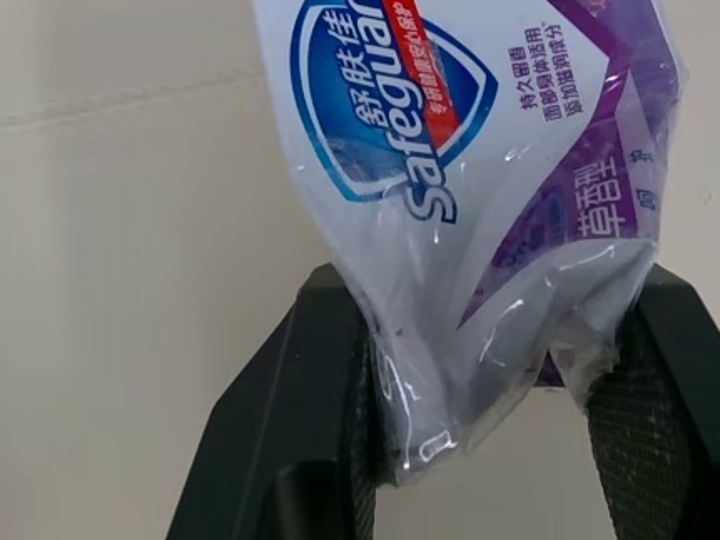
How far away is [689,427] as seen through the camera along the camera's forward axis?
60mm

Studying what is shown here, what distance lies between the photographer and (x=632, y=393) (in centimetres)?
7.0

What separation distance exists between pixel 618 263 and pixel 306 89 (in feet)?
0.141

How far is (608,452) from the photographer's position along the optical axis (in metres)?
0.077

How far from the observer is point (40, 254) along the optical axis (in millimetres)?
133

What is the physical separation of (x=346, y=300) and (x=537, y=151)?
0.096 ft

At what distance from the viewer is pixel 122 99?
13.6 centimetres

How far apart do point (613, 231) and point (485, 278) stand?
0.054ft

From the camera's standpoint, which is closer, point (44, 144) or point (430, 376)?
point (430, 376)

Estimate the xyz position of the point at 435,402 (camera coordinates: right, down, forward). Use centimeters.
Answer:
(0.8, 1.4, 7.2)

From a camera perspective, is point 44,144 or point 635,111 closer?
point 635,111

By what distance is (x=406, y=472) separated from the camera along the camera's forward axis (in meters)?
0.073

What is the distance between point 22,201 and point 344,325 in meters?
0.095

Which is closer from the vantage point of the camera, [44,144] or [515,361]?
[515,361]

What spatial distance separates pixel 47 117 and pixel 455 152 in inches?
3.84

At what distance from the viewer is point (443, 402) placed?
0.072 metres

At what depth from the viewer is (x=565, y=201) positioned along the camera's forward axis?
7.5cm

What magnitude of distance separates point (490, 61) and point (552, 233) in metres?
0.026

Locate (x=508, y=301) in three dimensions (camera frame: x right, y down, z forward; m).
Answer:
(0.016, 0.003, 0.072)

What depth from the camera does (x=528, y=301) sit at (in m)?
0.072

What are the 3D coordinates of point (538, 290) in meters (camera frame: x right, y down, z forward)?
(0.020, 0.002, 0.072)
